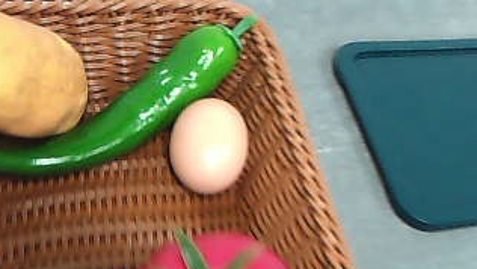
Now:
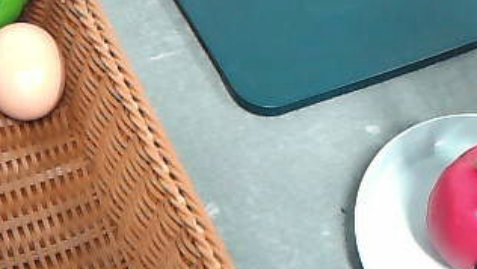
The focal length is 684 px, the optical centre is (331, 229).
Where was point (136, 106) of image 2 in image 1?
[322, 206]
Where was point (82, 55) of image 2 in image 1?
[268, 141]
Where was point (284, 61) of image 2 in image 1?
[446, 178]
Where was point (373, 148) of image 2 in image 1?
out of view
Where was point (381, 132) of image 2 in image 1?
out of view
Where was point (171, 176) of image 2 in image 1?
out of view
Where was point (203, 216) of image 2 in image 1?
out of view
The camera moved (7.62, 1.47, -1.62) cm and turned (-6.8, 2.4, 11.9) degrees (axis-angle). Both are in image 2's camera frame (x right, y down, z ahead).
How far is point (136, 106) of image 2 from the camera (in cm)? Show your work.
In image 1: (322, 206)
Lens distortion: small
Corrected for the turn = (322, 206) rotated by (6.8, -2.4, -11.9) degrees = (280, 130)
Shift in x = 280 - 136 = 144 px
Pixels from centre = 280 - 331 = -51 px
Depth = (focal length * move right - pixels from centre * move ahead) / shift = (684 * 7.62 - (-51) * (-1.62)) / 144 = (5212.08 - 82.62) / 144 = 5129.46 / 144 = 35.6 cm
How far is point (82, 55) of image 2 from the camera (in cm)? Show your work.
In image 1: (268, 141)
Lens distortion: small
Corrected for the turn = (268, 141) rotated by (6.8, -2.4, -11.9) degrees = (212, 75)
Shift in x = 212 - 82 = 130 px
Pixels from centre = 212 - 331 = -119 px
Depth = (focal length * move right - pixels from centre * move ahead) / shift = (684 * 7.62 - (-119) * (-1.62)) / 130 = (5212.08 - 192.78) / 130 = 5019.3 / 130 = 38.6 cm
